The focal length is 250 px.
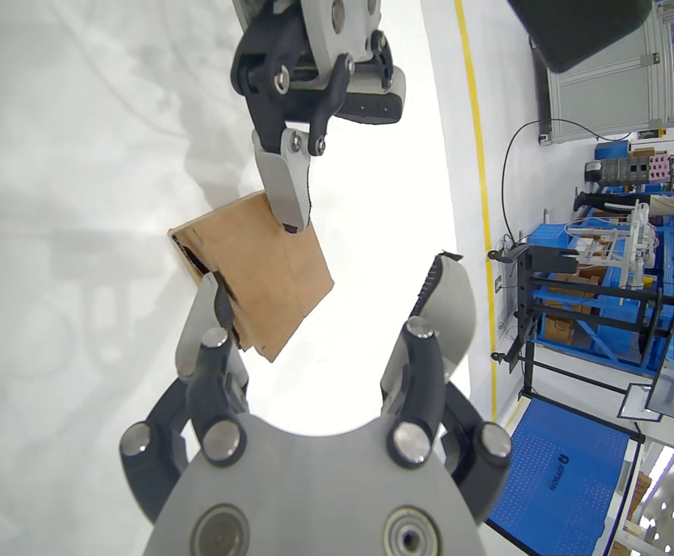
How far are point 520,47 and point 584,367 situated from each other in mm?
3038

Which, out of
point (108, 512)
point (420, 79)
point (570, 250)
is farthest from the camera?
point (570, 250)

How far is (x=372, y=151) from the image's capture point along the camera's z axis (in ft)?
0.963

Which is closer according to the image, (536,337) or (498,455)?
(498,455)

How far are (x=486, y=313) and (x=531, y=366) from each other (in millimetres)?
1591

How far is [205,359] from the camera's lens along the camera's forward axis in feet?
0.281

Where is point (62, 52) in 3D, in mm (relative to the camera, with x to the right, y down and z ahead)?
(-170, -143, 146)

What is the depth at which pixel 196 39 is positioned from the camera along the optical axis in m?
0.185

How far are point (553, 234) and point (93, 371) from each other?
3.193 meters

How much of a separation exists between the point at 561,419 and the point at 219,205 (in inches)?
159.56

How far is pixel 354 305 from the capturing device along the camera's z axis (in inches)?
12.57

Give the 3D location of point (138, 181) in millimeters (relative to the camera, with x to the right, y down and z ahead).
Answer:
(-136, -65, 184)

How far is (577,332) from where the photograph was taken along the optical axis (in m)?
2.289

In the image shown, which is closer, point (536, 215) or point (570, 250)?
point (570, 250)

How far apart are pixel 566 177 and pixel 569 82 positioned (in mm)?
1510

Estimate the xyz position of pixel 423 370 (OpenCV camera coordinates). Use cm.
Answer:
(3.0, 3.1, 7.6)

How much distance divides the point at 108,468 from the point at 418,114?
496 millimetres

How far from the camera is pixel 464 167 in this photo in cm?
157.7

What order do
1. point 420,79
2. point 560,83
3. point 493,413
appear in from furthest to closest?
point 493,413, point 560,83, point 420,79

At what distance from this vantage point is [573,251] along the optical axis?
1.725 metres

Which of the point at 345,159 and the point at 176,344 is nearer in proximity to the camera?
the point at 176,344

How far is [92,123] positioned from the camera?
164 millimetres

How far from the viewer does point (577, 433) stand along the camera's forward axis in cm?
242.3
